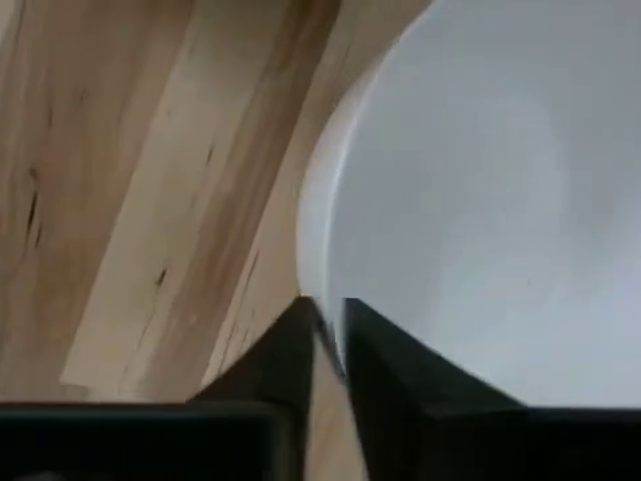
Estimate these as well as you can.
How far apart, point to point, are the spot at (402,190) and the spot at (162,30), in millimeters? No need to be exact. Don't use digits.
Eighty-nine millimetres.

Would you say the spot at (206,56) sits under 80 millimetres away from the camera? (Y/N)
N.

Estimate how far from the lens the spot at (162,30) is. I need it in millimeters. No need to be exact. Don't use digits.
One hundred twenty-nine millimetres.

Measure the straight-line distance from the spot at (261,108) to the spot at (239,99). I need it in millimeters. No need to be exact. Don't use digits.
Eight millimetres.

